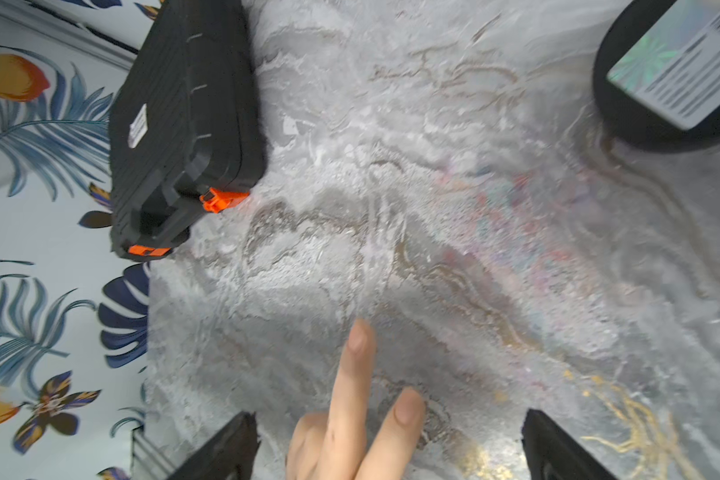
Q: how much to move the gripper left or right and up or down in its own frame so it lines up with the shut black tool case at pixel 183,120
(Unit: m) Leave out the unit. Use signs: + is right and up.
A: [-0.244, 0.070]
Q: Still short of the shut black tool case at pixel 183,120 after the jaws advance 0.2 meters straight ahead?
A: Yes.
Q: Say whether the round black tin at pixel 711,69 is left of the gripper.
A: No.
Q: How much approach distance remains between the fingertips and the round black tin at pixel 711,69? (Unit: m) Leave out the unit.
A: 0.102
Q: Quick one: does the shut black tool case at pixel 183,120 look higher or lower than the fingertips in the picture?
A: Higher.
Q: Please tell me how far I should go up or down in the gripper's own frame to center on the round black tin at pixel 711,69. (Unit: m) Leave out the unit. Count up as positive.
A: 0.100
